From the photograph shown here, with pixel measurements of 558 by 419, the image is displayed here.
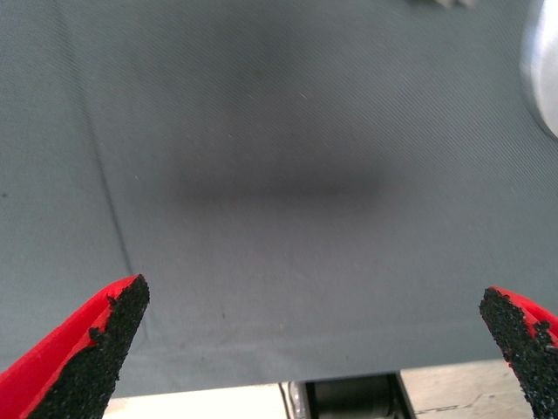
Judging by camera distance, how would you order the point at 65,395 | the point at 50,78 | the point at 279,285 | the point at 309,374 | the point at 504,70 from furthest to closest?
the point at 309,374, the point at 279,285, the point at 504,70, the point at 50,78, the point at 65,395

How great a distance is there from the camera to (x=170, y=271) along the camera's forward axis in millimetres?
183

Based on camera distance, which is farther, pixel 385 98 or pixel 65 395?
pixel 385 98

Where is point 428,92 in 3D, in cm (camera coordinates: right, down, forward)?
(6.4, -5.4, 15.0)

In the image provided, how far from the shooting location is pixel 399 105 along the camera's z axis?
0.15 m

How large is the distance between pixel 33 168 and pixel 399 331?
0.24 metres

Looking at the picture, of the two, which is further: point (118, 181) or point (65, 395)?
point (118, 181)

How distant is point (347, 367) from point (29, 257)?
219mm

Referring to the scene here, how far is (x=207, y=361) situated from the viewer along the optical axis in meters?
0.23

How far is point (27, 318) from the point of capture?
0.613ft

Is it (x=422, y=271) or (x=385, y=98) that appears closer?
(x=385, y=98)

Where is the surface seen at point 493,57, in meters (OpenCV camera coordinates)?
(0.090, -0.067, 0.145)

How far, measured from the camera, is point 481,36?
14.0 centimetres

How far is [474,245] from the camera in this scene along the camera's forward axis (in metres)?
0.21

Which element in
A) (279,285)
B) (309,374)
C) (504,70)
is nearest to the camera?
(504,70)

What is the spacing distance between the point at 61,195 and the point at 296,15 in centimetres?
12.6

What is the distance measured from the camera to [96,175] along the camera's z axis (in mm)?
148

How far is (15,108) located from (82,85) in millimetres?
28

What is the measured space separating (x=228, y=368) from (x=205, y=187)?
14.4cm

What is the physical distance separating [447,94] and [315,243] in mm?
97

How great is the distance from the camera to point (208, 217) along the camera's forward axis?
0.17 m

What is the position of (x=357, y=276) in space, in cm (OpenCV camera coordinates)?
(4.4, 3.8, 20.5)

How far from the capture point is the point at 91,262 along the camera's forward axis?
17.2 centimetres
